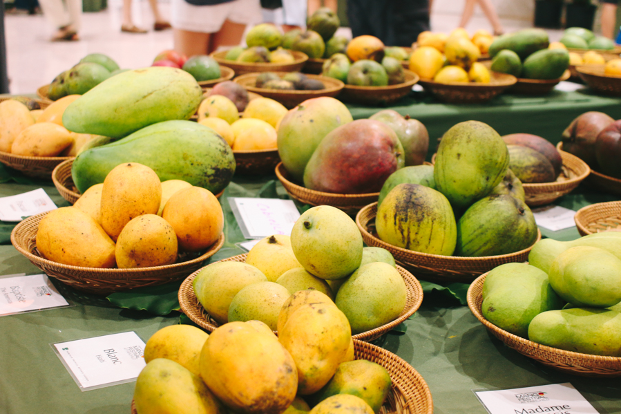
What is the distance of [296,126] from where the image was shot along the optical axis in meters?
1.43

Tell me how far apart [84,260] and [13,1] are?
8834 millimetres

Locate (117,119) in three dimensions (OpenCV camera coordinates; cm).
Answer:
(-43, -19, 129)

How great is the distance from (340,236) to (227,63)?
1687 mm

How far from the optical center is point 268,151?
157 centimetres

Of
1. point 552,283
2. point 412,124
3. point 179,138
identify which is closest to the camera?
point 552,283

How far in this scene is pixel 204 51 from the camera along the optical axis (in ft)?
10.2

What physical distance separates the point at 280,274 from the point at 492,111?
60.0 inches

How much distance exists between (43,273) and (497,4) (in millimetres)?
10603

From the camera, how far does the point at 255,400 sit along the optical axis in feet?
1.80

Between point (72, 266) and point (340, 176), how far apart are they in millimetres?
599

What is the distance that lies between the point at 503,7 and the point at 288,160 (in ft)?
32.8

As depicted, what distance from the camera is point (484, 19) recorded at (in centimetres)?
1013

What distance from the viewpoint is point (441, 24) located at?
30.6 ft

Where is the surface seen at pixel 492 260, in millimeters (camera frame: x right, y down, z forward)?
(326, 95, 1044)

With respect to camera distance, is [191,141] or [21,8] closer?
[191,141]

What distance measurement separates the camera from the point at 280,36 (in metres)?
2.47

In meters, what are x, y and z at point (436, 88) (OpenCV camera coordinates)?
(0.47, -0.45, 2.19)

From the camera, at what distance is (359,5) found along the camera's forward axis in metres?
3.23

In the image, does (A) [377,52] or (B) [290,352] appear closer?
(B) [290,352]

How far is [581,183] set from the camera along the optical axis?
69.2 inches

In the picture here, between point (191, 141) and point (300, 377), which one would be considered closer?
point (300, 377)

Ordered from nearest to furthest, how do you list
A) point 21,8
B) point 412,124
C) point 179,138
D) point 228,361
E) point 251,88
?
point 228,361
point 179,138
point 412,124
point 251,88
point 21,8
